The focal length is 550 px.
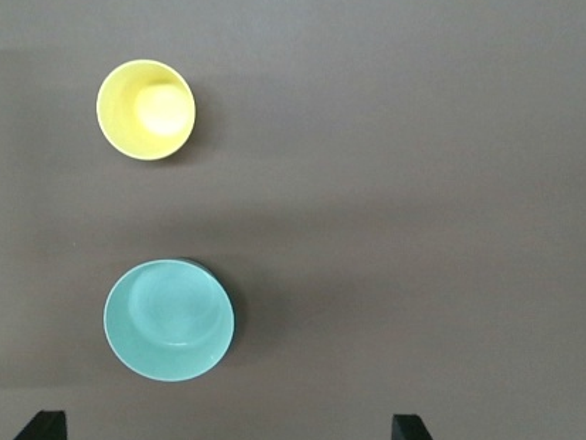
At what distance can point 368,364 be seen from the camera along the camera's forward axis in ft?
1.889

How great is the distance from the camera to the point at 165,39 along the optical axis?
1.591 feet

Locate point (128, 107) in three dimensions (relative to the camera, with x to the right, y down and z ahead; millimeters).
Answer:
(-145, -99, 475)

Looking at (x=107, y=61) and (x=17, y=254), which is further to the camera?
(x=17, y=254)

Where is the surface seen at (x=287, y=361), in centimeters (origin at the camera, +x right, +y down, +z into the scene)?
(-0.6, 14.6, 57.0)

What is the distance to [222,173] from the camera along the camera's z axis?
1.701 ft

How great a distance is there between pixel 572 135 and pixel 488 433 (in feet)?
1.062

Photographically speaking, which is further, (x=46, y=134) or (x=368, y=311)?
(x=368, y=311)

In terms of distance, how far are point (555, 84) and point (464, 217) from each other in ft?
0.482

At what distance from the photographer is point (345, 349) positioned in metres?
0.571

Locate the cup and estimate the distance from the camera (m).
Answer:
(148, 112), 0.493 m

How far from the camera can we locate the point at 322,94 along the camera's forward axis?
50.5 centimetres

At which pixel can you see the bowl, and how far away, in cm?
(169,320), 54.9 cm

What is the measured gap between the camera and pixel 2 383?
559mm

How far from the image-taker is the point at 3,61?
481 millimetres

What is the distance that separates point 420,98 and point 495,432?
36.7 cm

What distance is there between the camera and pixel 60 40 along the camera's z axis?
47.9 centimetres

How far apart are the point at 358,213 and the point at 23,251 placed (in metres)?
0.329

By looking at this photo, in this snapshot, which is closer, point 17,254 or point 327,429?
point 17,254
